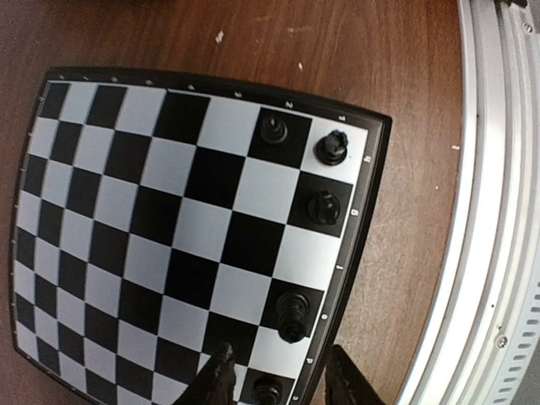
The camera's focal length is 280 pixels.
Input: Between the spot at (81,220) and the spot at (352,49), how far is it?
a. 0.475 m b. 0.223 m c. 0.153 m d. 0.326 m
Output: b. 0.223 m
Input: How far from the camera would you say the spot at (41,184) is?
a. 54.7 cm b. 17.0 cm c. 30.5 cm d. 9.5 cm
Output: b. 17.0 cm
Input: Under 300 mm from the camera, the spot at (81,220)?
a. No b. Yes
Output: b. Yes
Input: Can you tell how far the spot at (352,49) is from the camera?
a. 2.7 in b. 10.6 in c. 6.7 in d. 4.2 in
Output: c. 6.7 in
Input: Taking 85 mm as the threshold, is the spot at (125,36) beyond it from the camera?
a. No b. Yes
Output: b. Yes
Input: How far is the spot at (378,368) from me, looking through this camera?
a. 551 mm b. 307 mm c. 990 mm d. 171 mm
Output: d. 171 mm
